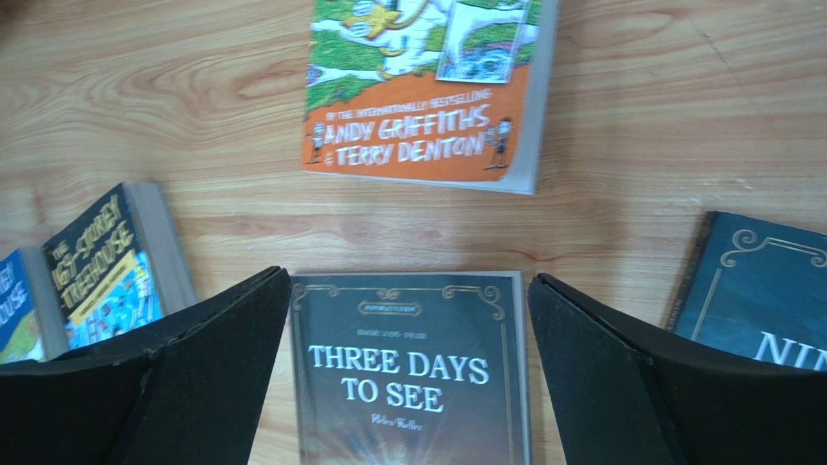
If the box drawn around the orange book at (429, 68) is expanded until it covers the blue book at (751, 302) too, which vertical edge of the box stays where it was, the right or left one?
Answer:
Left
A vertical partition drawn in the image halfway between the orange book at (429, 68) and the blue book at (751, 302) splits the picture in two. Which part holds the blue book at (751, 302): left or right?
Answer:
Right
